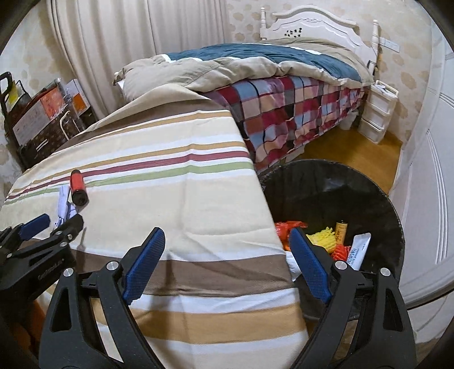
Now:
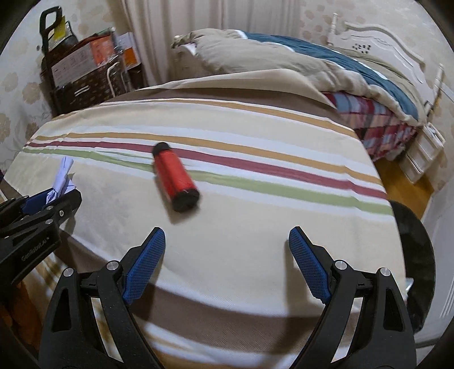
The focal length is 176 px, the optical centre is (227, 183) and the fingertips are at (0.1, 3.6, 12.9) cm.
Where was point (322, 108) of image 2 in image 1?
[197, 104]
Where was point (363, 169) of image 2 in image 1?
[219, 139]
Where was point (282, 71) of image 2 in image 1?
[158, 88]
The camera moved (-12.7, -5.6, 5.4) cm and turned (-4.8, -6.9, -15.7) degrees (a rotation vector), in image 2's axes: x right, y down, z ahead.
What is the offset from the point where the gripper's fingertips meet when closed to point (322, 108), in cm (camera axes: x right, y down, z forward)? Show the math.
Match in image 1: (197, 104)
Lens distortion: too large to triangulate
Depth: about 22.6 cm
Right of the camera: about 14.8 cm
Down from the camera: about -11.7 cm
Offset = (right, down, depth) - fingertips = (14.8, -11.7, 22.6) - (0.1, 3.6, 12.9) = (14.7, -15.3, 9.7) cm
Would closing now pinch that exact spot? no
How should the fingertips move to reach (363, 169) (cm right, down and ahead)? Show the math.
Match in image 1: (219, 139)
Lens distortion: too large to triangulate
Depth: about 16.0 cm
Right of the camera: about 16.0 cm
Down from the camera: about -1.6 cm
Offset = (right, down, depth) - fingertips = (16.0, -1.6, 16.0) - (0.1, 3.6, 12.9) = (15.9, -5.2, 3.1) cm
Would closing now pinch that exact spot? no
